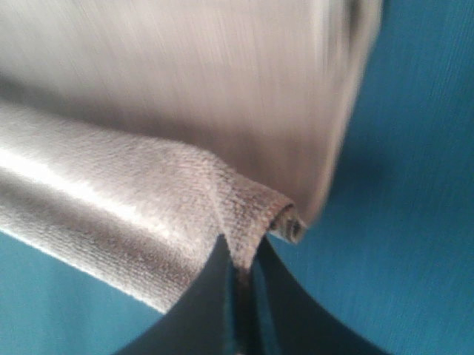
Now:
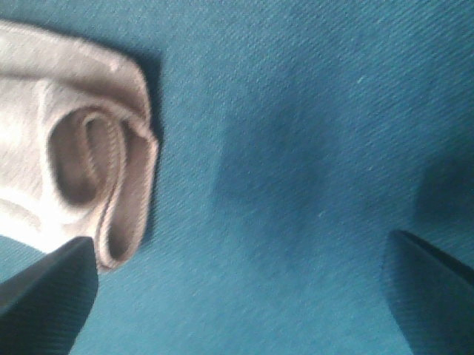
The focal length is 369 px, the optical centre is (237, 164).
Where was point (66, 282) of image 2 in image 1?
on the gripper
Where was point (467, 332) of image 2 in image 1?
on the gripper
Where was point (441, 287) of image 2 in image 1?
on the gripper
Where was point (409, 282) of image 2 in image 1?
on the gripper
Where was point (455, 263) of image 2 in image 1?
on the gripper
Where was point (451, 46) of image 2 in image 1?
out of view
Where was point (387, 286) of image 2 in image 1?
on the gripper
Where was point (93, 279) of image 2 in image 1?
on the gripper
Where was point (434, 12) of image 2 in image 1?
out of view
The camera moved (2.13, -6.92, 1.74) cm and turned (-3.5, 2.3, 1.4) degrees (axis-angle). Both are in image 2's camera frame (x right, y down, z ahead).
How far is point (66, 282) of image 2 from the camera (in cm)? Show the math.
Match in image 1: it moves with the camera, so can't triangulate
Depth by eye ≈ 10.0 cm
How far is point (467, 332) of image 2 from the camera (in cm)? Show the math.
Match in image 1: it moves with the camera, so can't triangulate
Depth by eye ≈ 8.1 cm
